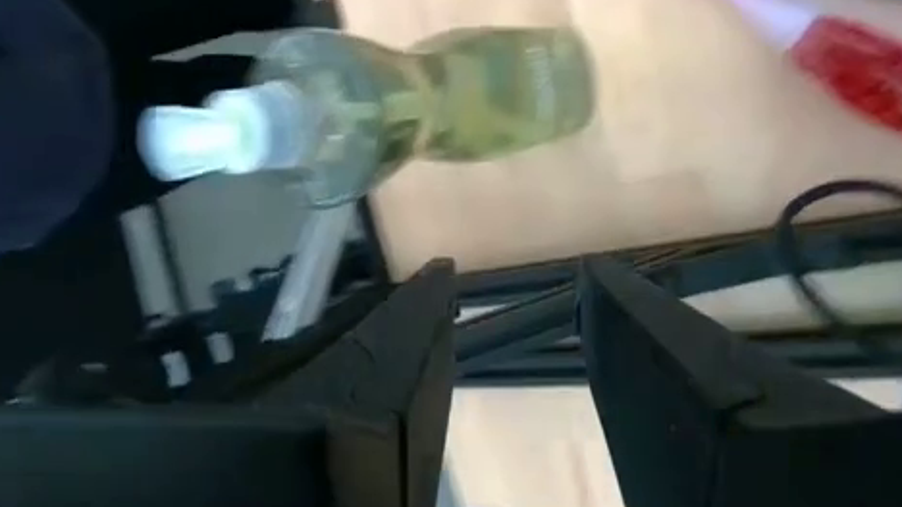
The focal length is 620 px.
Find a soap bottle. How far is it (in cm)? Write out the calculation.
Position in the image: (357, 105)
Endpoints: (365, 38), (367, 191)
Apparent span = sqrt((367 - 365)^2 + (191 - 38)^2) = 153 px
True span: about 5.2 cm
Depth = focal length * true span / apparent span = 620 * 5.2 / 153 = 21.1 cm
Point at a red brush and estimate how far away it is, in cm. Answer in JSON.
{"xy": [887, 80], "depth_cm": 24.4}
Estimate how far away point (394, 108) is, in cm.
21.6
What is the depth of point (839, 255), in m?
0.285
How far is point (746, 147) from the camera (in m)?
0.317
